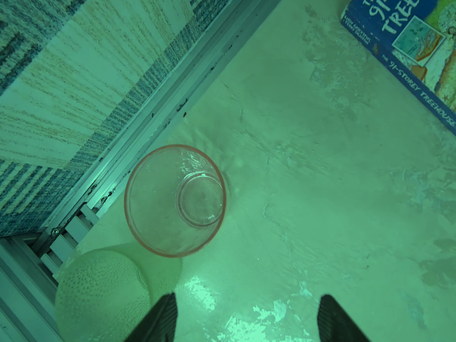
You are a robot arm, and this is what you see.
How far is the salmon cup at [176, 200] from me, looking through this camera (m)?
about 0.278 metres
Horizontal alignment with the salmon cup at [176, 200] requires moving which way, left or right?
left
